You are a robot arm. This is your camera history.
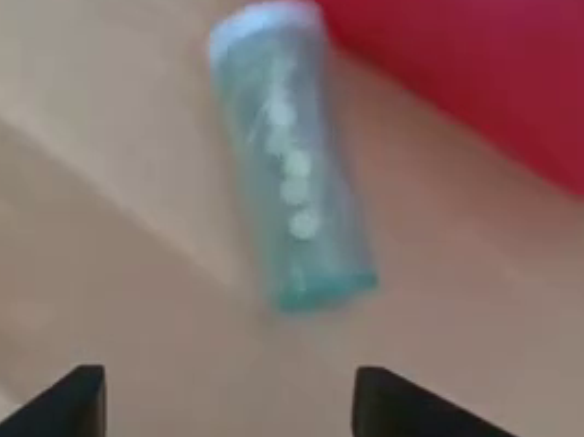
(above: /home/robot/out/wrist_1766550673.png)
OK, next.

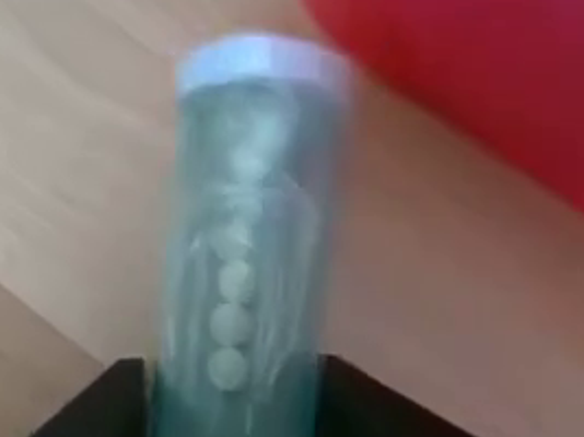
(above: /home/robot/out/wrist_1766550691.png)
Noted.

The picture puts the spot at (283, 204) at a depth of 10.3 cm.
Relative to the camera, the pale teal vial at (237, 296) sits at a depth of 9.9 cm.
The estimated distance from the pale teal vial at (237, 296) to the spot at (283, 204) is 1.5 cm.
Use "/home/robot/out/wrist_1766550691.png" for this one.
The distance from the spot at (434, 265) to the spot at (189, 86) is 4.9 cm.
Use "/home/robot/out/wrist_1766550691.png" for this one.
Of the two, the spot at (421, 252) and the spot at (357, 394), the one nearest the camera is the spot at (357, 394).
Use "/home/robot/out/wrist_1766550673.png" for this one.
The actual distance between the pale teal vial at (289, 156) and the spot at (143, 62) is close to 4.9 cm.
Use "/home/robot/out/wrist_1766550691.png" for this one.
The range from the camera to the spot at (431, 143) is 12.4 cm.
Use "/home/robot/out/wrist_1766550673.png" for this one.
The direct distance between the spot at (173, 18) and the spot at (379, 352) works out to 9.7 cm.
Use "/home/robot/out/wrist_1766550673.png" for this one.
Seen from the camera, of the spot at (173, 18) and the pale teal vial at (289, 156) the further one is the spot at (173, 18).
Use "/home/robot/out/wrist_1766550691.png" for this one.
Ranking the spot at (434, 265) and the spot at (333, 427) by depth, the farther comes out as the spot at (434, 265).
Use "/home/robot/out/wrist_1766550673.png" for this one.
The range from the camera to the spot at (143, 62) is 17.3 cm.
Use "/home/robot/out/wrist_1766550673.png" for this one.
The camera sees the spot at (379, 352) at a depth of 16.0 cm.
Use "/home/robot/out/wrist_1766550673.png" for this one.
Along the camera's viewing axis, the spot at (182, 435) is 14.5 cm out.
